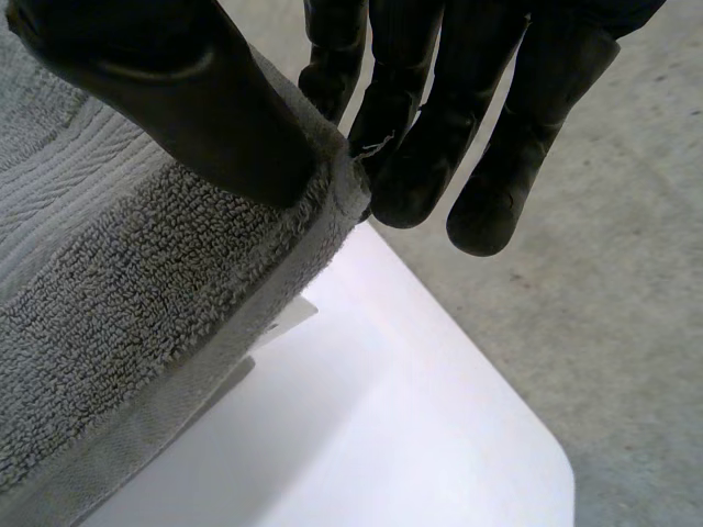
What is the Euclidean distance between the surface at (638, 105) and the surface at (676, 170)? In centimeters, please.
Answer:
8.2 cm
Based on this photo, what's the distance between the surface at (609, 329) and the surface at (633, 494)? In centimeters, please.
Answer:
22.4 cm
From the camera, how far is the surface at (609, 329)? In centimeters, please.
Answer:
53.2 cm
